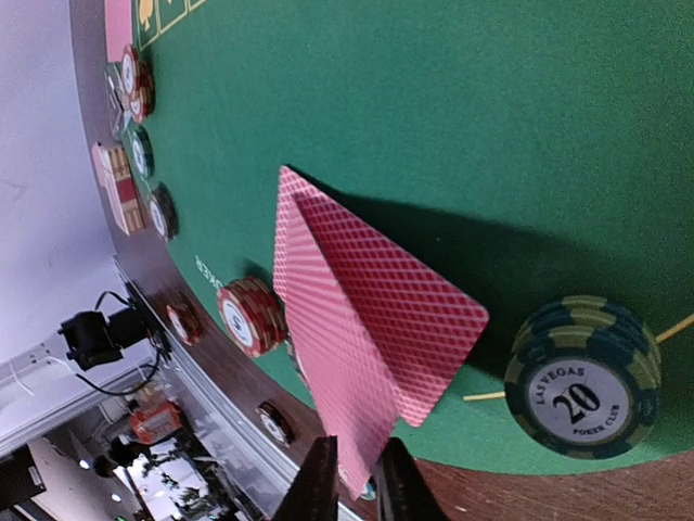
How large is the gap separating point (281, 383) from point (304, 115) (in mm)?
163

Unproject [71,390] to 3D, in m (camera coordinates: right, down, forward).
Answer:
(-0.645, 0.303, 0.635)

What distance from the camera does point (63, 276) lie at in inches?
23.78

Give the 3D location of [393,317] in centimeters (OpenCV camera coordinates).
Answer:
(1.2, 1.8, 11.0)

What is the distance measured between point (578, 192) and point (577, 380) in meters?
0.040

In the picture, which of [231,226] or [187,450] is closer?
[231,226]

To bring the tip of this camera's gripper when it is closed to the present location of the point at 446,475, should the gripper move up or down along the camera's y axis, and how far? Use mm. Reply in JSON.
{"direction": "down", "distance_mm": 40}

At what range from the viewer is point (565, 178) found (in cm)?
6.5

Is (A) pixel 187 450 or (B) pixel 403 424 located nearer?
(B) pixel 403 424

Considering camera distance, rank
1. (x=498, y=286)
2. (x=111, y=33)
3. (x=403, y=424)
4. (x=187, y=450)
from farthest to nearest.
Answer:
1. (x=187, y=450)
2. (x=111, y=33)
3. (x=403, y=424)
4. (x=498, y=286)

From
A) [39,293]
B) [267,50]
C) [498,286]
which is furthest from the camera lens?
[39,293]

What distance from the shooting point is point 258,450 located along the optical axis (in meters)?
0.360

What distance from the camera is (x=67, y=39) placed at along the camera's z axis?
436 mm

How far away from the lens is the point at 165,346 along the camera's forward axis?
1.656 feet

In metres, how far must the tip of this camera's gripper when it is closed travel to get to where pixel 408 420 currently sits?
0.038

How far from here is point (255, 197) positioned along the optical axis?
15.0 cm

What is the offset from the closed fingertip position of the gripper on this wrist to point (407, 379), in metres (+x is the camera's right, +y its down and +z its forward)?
(0.016, -0.015, 0.023)

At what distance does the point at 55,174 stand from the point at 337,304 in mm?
721

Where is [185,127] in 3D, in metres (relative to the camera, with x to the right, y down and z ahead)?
(-0.090, -0.071, 0.178)

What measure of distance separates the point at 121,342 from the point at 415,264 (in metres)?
0.584

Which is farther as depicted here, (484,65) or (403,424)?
(403,424)

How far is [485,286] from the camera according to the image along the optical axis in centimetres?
8.9

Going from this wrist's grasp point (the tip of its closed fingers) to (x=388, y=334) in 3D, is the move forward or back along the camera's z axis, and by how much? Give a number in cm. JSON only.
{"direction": "forward", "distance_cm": 2.2}

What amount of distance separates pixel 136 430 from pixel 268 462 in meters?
0.691

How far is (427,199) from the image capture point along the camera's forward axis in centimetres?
9.2

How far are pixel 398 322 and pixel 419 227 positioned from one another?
0.031 meters

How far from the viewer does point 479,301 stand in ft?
0.301
